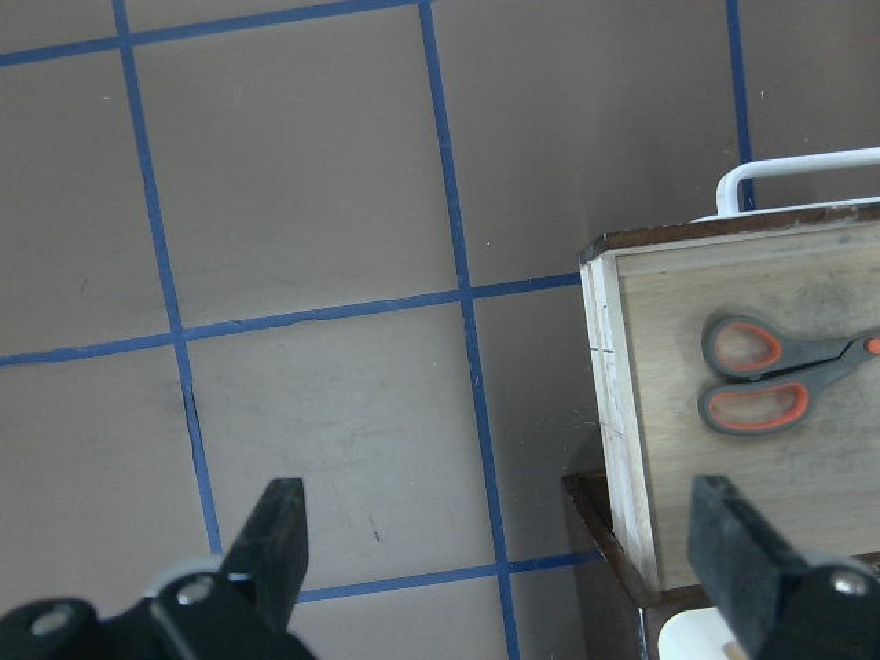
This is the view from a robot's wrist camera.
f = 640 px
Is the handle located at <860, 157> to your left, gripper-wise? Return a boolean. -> false
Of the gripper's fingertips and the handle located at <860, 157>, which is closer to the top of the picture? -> the handle located at <860, 157>
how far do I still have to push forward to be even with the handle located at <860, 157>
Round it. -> 25 cm
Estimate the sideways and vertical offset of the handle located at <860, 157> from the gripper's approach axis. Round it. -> right by 23 cm, then up by 9 cm
